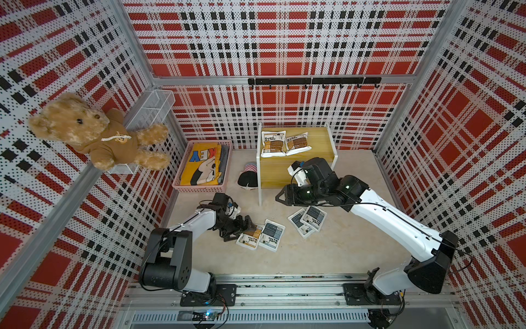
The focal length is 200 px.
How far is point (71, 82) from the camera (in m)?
0.567
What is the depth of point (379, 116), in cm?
109.4
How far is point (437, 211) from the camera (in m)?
0.824
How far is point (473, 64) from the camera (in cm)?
68.0
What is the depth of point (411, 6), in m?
0.729
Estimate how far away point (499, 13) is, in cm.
59.8
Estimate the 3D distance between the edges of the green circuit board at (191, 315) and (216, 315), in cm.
11.1
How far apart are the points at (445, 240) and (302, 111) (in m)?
0.842
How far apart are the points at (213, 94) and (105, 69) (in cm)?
41.7
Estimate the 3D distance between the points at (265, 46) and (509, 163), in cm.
89.5
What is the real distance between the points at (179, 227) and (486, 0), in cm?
113.8
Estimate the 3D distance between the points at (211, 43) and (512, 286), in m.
1.281
